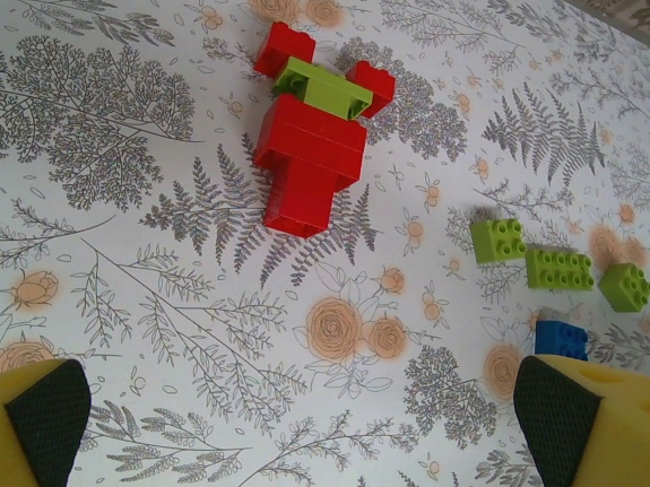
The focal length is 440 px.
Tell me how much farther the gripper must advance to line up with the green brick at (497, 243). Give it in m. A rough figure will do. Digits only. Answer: 0.22
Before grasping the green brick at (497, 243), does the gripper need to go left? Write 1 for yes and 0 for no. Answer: 0
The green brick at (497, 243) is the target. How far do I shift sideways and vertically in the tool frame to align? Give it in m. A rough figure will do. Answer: 0.15 right; 0.09 down
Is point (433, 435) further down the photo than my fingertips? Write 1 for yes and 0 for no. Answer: 1
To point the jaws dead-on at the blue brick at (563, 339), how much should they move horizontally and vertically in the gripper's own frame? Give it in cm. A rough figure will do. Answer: 21 right; 16 down
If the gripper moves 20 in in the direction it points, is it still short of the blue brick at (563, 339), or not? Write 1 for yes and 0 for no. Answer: 0
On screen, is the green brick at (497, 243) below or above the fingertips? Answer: above
